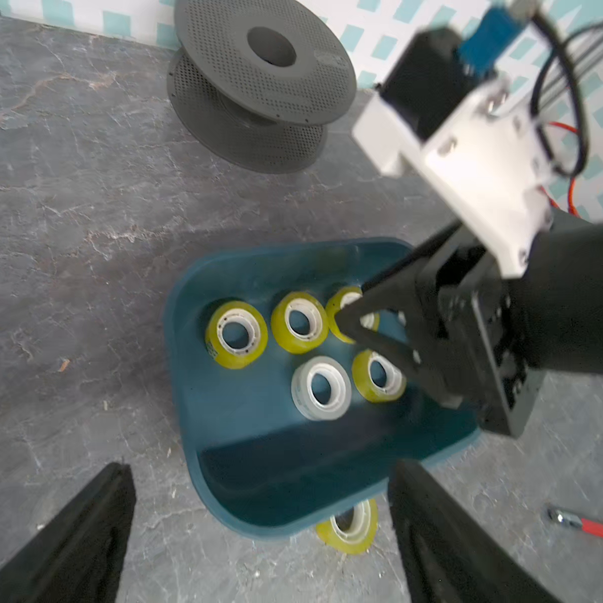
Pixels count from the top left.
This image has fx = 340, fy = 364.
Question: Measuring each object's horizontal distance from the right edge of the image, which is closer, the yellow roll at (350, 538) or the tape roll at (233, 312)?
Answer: The yellow roll

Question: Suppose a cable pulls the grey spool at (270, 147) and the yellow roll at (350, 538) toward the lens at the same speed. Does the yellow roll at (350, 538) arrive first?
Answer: Yes

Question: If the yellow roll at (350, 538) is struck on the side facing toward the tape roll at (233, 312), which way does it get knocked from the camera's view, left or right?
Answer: Right

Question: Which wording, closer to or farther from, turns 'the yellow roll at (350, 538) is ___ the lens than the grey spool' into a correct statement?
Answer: Closer to

